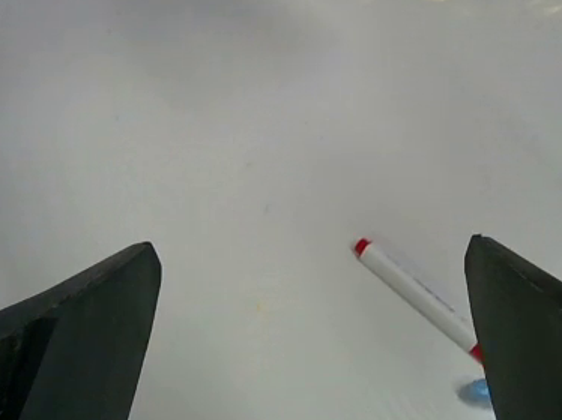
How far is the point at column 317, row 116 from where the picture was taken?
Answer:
41.6 cm
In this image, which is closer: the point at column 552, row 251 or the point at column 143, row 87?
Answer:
The point at column 552, row 251
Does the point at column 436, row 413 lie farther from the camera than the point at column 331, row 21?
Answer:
No
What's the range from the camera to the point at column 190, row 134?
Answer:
42.3 cm
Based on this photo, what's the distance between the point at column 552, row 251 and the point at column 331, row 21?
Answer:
23.2 cm
